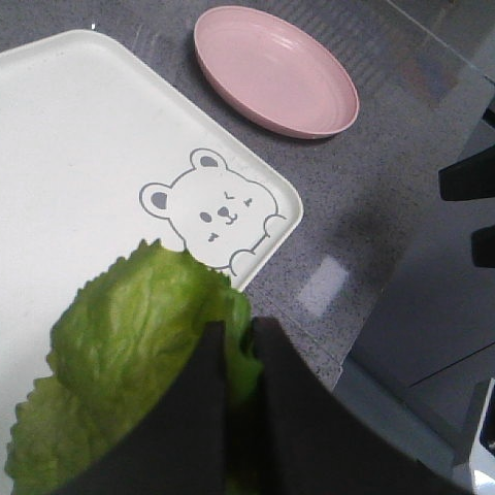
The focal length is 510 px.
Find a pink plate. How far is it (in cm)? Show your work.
Position in the image: (279, 77)
Opposite edges: (197, 22), (350, 124)
Apparent size = sqrt((350 - 197)^2 + (124 - 22)^2) = 184 px
Actual size: about 19.2 cm
Distance from the camera = focal length * actual size / apparent size = 510 * 19.2 / 184 = 53.2 cm
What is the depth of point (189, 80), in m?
0.509
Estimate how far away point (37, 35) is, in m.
0.458
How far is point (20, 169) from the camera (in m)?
0.363
